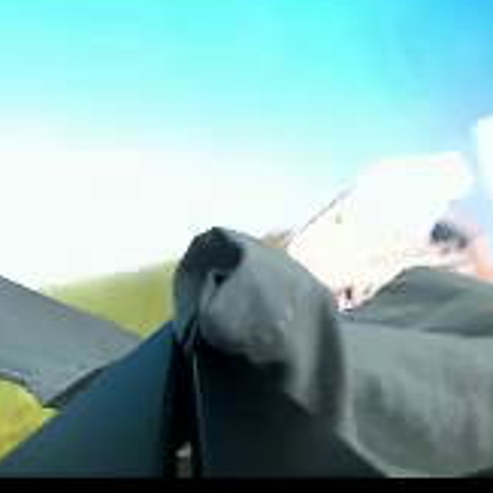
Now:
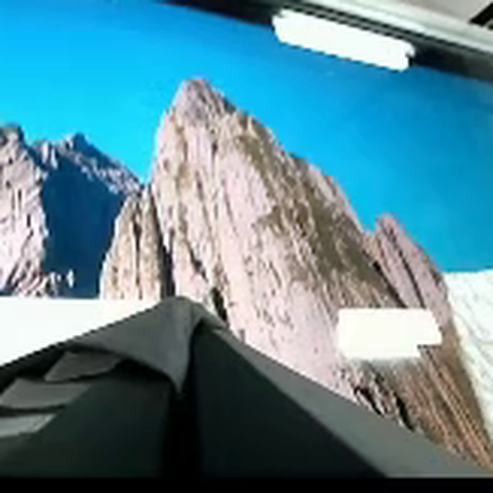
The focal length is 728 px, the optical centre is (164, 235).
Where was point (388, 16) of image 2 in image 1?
out of view
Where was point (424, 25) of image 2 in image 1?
out of view
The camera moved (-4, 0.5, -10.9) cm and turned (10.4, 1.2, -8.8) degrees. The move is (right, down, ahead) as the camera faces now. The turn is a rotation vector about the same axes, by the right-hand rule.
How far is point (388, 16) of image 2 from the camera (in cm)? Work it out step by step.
In image 1: out of view, so can't triangulate
Depth ≈ 105.3 cm
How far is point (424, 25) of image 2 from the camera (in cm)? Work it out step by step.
In image 1: out of view, so can't triangulate
Depth ≈ 109.5 cm
